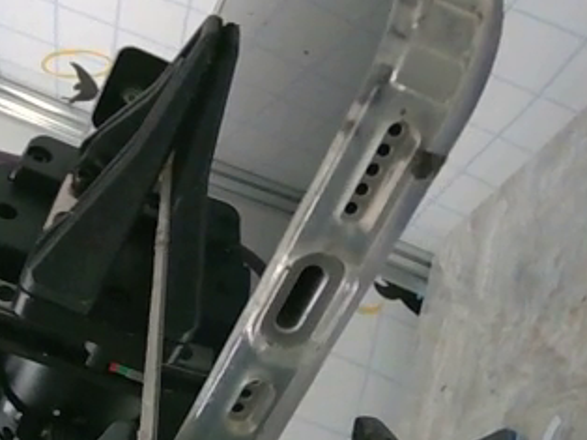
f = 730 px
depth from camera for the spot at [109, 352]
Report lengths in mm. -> Close to 197 mm.
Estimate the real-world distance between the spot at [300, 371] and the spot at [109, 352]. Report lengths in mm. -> I get 125 mm.
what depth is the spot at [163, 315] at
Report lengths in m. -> Roughly 0.186 m from the viewpoint.
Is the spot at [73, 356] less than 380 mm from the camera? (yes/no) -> yes
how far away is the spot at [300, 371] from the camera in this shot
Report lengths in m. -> Roughly 0.084 m from the viewpoint.
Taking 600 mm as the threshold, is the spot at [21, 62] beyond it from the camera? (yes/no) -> yes
